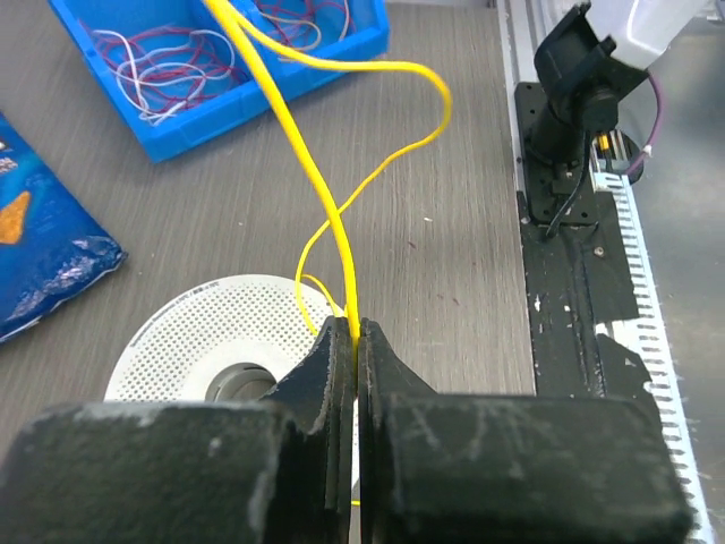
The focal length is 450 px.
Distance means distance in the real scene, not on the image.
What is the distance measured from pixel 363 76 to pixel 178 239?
30.1 cm

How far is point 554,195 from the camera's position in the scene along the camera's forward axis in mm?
468

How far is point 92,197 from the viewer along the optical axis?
470 mm

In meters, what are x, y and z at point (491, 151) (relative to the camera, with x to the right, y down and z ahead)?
(0.146, -0.141, 0.507)

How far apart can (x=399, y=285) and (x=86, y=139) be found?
0.394 meters

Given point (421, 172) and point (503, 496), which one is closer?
point (503, 496)

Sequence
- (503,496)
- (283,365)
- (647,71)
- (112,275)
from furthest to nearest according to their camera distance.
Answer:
1. (112,275)
2. (647,71)
3. (283,365)
4. (503,496)

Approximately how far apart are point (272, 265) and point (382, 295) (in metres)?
0.112

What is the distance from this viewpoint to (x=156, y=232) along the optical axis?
0.453m

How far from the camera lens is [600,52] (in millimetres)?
355

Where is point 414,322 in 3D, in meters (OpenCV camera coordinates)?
(0.047, 0.045, 0.418)

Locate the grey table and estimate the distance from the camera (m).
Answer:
(453, 204), 0.476 m

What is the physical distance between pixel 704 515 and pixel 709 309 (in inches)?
7.33

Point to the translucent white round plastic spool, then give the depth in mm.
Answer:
(193,329), 342 mm

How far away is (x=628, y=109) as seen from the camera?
1.768ft

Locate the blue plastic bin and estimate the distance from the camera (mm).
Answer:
[249, 102], 476 mm

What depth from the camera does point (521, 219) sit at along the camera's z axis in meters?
0.469

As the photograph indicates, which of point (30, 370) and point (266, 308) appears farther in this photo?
point (30, 370)

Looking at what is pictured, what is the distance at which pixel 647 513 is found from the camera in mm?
29

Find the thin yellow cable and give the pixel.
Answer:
(349, 279)

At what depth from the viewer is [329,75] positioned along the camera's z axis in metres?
0.513
